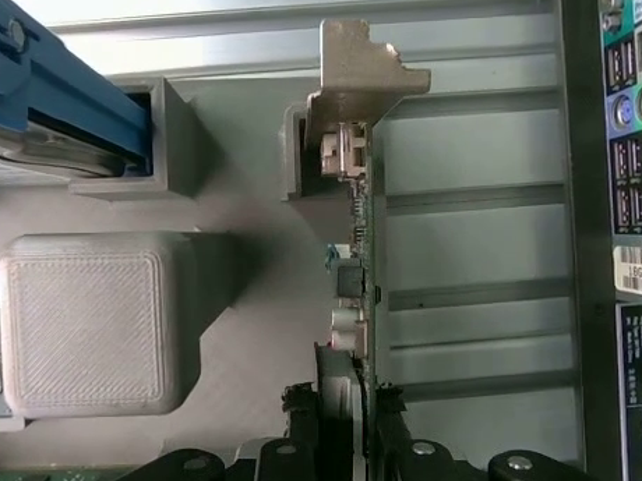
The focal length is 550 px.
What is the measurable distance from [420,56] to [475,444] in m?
0.164

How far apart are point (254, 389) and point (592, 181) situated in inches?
6.18

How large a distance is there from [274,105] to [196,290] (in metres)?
0.142

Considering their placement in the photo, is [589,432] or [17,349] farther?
[589,432]

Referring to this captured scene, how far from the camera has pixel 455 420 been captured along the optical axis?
23.2 centimetres

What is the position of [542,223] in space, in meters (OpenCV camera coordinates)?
(0.092, -0.007, 0.230)

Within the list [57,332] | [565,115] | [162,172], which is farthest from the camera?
[565,115]

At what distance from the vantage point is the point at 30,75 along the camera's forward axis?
0.102 meters

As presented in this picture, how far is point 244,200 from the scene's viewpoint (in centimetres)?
22.3

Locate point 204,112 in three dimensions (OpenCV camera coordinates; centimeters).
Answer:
(-4.7, -5.2, 22.1)

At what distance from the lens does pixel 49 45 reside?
111 mm

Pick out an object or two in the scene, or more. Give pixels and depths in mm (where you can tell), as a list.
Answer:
- gpu [355,234]
- silver end bracket [359,73]: 99 mm

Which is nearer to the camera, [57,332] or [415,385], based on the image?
[57,332]

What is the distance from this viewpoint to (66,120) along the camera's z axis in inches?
4.80

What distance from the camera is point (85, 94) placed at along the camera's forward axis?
0.132m

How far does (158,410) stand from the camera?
8.4 centimetres

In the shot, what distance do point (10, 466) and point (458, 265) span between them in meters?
0.202

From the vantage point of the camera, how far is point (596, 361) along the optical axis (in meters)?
0.218
